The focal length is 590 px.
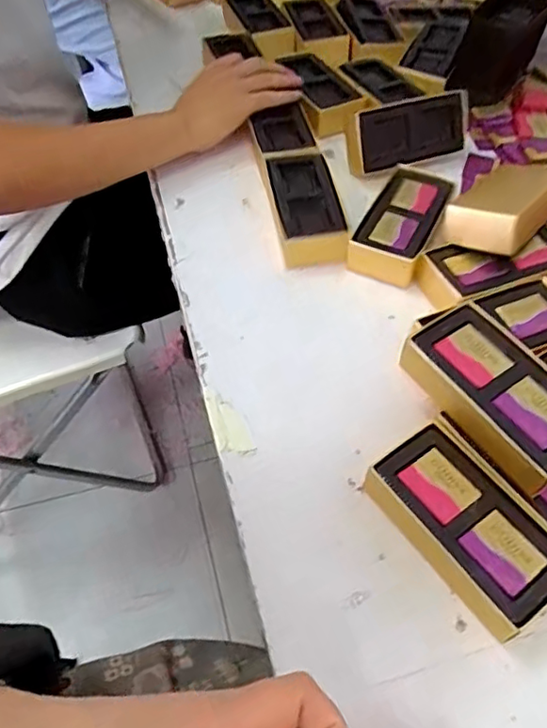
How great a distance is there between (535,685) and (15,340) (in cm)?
78.7

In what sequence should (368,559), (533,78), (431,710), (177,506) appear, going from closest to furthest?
(431,710), (368,559), (533,78), (177,506)

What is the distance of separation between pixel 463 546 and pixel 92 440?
3.533ft

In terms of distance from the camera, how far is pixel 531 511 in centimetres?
33.1

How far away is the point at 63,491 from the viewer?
117.9 centimetres

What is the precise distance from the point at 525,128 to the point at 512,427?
0.407 meters

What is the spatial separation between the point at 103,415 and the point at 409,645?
108.9cm

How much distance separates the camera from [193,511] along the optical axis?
1177mm

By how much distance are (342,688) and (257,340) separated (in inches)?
9.42

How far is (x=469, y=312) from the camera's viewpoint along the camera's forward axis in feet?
1.231

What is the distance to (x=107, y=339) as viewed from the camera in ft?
2.764

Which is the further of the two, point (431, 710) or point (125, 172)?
point (125, 172)

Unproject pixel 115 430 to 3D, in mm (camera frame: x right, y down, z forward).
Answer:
(-347, 146, 1301)

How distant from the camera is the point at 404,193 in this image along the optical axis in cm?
50.4

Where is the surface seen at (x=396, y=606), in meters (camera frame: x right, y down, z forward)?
(0.069, 0.136, 0.331)

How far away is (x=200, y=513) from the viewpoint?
117.4cm

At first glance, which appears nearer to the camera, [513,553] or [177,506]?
[513,553]

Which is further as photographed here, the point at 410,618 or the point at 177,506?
the point at 177,506

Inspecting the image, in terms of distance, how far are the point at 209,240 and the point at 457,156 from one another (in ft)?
0.862

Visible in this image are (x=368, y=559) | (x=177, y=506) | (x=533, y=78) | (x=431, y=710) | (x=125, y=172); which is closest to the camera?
(x=431, y=710)

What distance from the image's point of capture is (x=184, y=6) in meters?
0.797

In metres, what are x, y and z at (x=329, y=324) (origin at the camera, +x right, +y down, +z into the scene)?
(0.044, -0.031, 0.456)

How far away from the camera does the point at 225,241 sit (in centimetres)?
51.1
